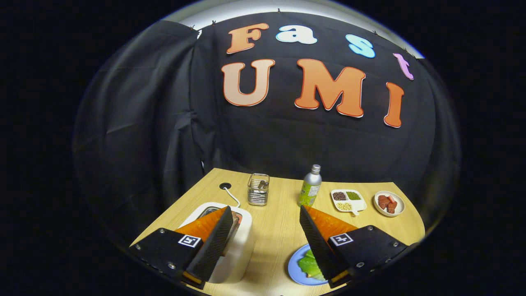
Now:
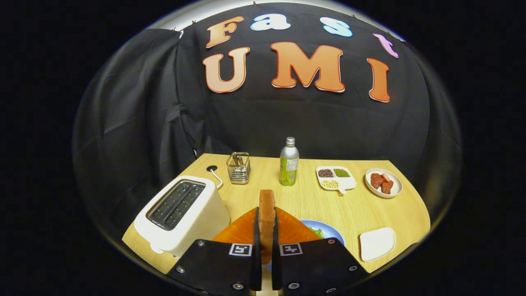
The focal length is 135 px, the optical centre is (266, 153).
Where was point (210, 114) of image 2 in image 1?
[223, 127]
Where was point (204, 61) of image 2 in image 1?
[222, 68]
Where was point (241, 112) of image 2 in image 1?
[258, 129]
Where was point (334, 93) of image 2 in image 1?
[353, 118]
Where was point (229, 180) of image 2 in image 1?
[247, 201]
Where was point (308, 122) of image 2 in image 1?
[324, 144]
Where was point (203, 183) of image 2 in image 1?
[238, 214]
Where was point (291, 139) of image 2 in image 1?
[317, 167]
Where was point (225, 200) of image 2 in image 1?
hidden
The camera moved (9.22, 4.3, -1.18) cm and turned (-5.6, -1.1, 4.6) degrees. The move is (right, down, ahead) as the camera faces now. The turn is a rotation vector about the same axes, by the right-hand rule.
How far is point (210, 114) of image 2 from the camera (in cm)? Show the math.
Same point in image 1: (223, 127)
Lens distortion: too large to triangulate
Depth by eye ≈ 77.5 cm
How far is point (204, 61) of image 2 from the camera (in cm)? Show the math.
Same point in image 1: (222, 68)
Lens distortion: too large to triangulate
Depth by eye ≈ 56.1 cm
